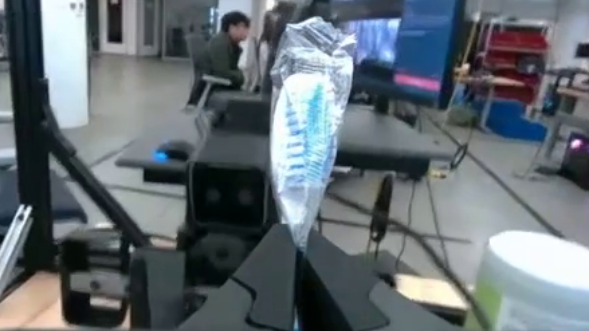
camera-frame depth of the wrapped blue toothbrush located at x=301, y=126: 0.12 metres
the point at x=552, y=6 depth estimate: 5.17 metres
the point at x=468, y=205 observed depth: 3.50 metres
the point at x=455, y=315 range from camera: 0.64 metres
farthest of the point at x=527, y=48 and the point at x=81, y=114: The point at x=527, y=48
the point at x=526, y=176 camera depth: 4.41 metres
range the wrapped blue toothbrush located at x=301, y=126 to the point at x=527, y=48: 6.01 metres
